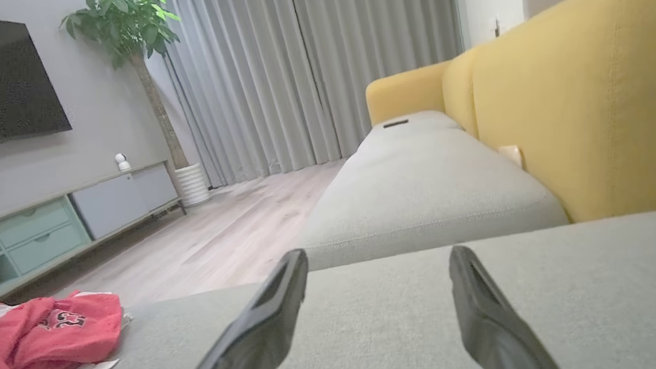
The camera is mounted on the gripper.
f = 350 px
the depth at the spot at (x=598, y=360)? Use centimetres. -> 20.1 centimetres
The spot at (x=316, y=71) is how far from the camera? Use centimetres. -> 385.3 centimetres
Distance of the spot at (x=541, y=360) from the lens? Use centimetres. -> 6.0 centimetres
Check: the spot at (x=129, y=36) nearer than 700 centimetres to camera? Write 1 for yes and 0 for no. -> 1
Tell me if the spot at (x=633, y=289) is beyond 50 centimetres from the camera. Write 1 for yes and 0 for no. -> 0
